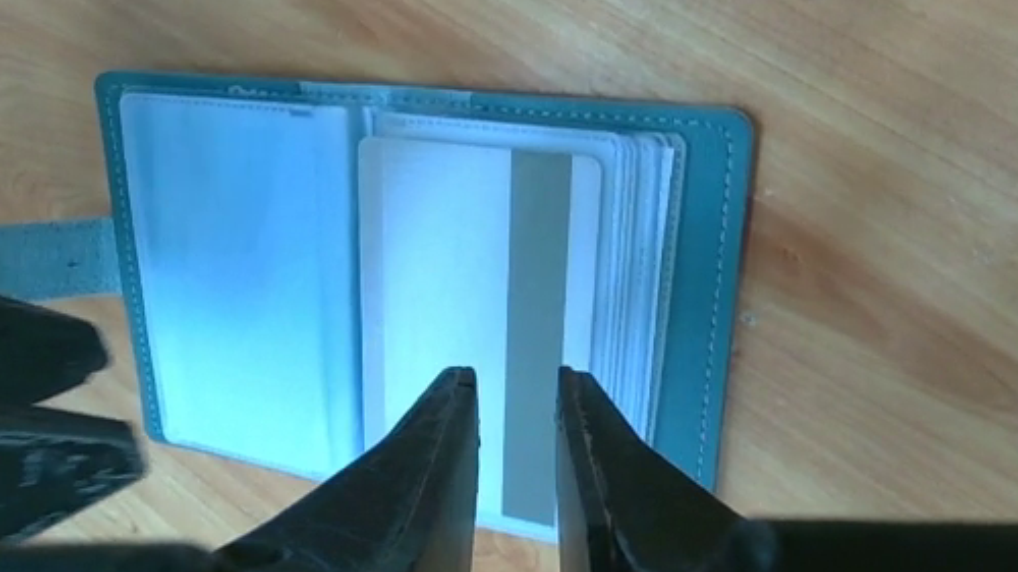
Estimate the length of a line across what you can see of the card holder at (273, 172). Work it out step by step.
Actual size ~ 10.1 cm
Edge pixels: (315, 476), (341, 84)
Size in pixels = sqrt((341 - 315)**2 + (476 - 84)**2) = 393 px
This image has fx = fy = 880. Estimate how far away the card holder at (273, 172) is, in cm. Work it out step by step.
Distance from the camera = focal length * actual size / size in pixels = 880 * 10.1 / 393 = 22.6 cm
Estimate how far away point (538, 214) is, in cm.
18.6
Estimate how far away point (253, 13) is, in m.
0.20
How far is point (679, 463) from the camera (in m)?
0.20
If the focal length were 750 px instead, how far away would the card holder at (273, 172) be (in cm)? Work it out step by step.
Distance from the camera = focal length * actual size / size in pixels = 750 * 10.1 / 393 = 19.3 cm
